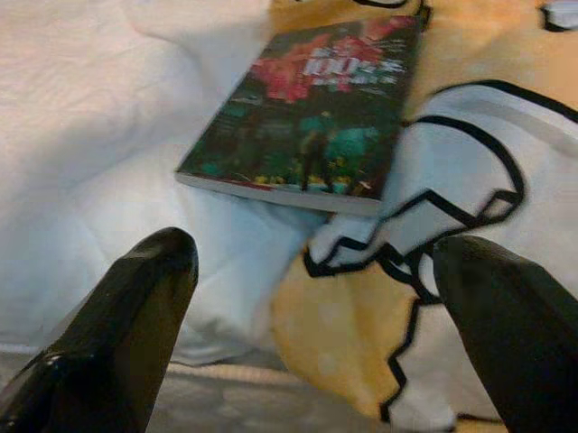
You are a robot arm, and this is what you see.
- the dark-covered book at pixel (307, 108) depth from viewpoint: 27 centimeters.
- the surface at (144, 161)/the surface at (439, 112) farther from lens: The surface at (144, 161).
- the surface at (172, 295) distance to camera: 8 centimeters.
